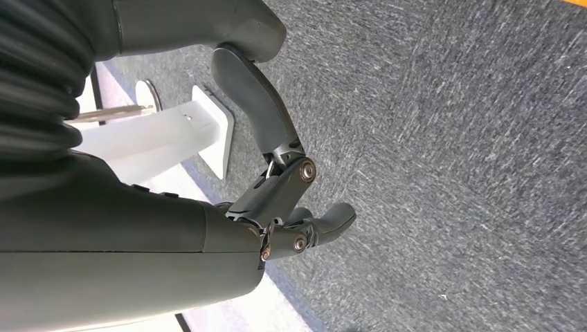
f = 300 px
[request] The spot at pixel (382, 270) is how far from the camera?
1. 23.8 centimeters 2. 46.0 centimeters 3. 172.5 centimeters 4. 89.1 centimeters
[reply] 4.
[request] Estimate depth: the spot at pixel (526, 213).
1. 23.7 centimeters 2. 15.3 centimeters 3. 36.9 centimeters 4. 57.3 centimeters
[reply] 4.
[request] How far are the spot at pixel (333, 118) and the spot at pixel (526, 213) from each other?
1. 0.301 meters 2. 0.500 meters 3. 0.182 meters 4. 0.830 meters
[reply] 2.
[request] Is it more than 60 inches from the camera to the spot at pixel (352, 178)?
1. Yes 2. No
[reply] 2.
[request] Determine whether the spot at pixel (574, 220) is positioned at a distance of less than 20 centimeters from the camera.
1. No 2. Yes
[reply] 1.
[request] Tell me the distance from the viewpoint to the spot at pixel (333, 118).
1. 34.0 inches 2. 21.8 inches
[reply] 1.
